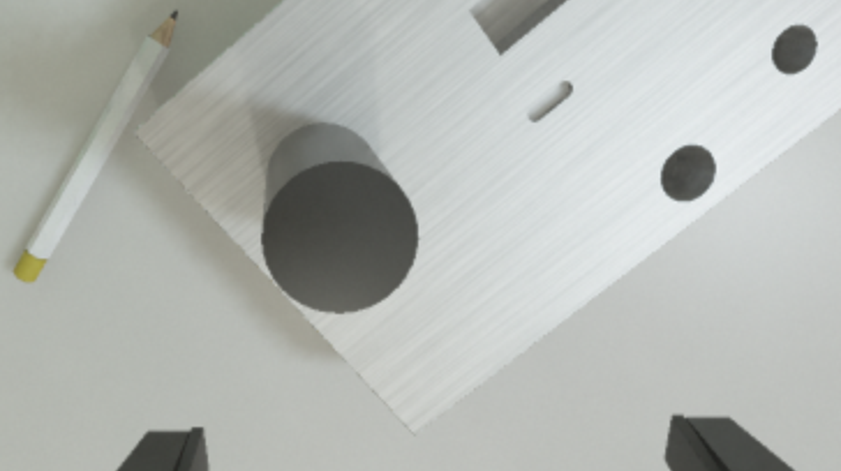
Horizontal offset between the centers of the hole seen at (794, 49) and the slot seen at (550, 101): 81 millimeters
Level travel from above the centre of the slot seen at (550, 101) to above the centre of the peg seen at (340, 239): 75 millimeters
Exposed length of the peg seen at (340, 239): 70 millimeters
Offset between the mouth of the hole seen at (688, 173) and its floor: 26 millimeters
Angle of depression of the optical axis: 72°
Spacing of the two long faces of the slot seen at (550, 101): 5 millimeters
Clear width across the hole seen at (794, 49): 15 millimeters
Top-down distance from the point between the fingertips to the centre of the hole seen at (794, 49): 151 millimeters
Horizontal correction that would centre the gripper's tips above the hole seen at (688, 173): 112 millimeters
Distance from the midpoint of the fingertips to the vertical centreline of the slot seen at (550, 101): 73 millimeters
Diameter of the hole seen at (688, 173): 19 millimeters
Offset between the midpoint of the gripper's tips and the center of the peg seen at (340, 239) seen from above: 18 millimeters
